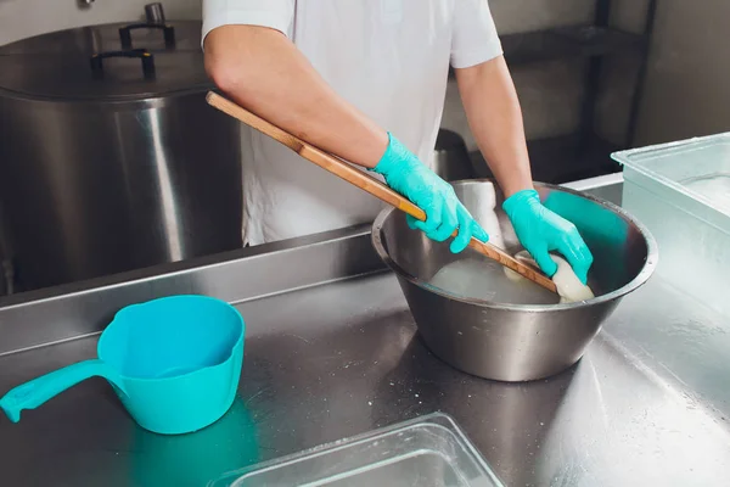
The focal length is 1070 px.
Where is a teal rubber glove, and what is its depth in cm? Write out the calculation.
Position in the image: (428, 197)
Edge pixels: (386, 149), (469, 241)
Apparent size = sqrt((469 - 386)**2 + (241 - 149)**2) = 124 px
Real size ~ 17.0 cm
Depth = focal length * real size / apparent size = 1070 * 17.0 / 124 = 146.7 cm
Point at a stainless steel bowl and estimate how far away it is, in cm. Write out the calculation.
Position in the image: (506, 322)
Edge pixels: (406, 300), (652, 270)
Apparent size = sqrt((652 - 406)**2 + (300 - 270)**2) = 248 px
Real size ~ 32.2 cm
Depth = focal length * real size / apparent size = 1070 * 32.2 / 248 = 138.9 cm
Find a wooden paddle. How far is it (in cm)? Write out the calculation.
Position in the image: (365, 182)
Edge pixels: (207, 96), (555, 289)
Apparent size = sqrt((555 - 207)**2 + (289 - 96)**2) = 398 px
Real size ~ 50.7 cm
Depth = focal length * real size / apparent size = 1070 * 50.7 / 398 = 136.3 cm
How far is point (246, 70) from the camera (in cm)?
139.6
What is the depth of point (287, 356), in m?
1.46
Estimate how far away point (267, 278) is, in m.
1.58
